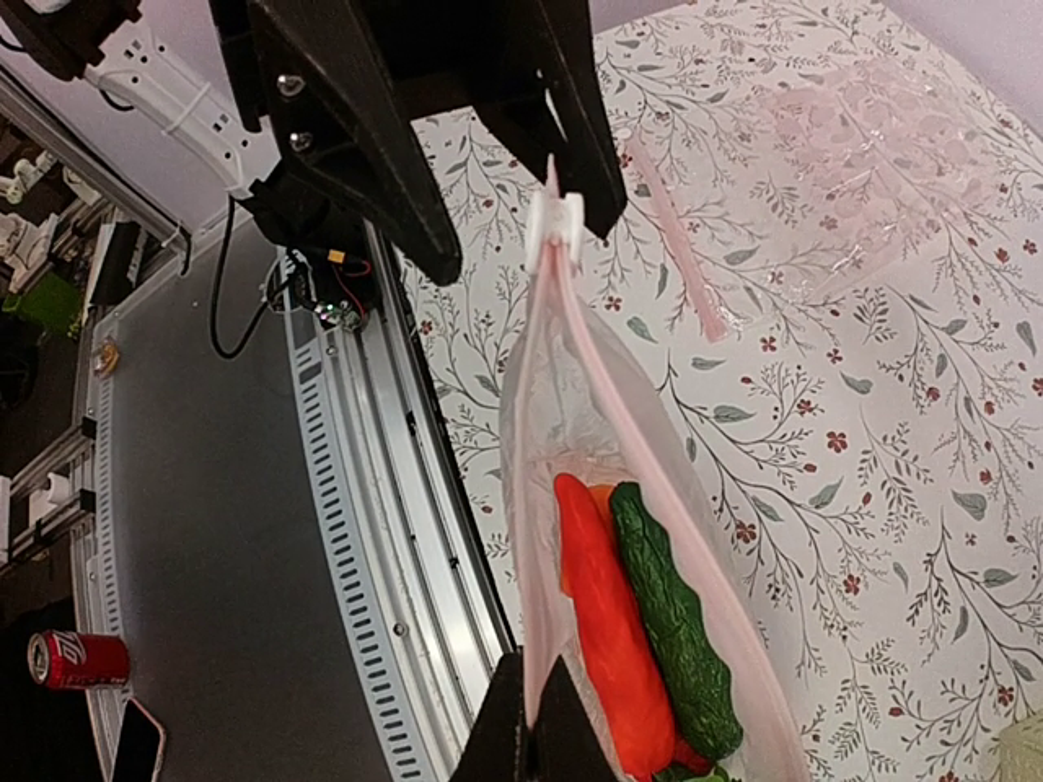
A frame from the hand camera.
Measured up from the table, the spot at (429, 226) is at 0.325m.
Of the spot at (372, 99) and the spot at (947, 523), the spot at (947, 523) is lower.
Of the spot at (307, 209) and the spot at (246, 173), the spot at (246, 173) is higher.
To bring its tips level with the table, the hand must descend 0.300m.
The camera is 0.402m above the table.
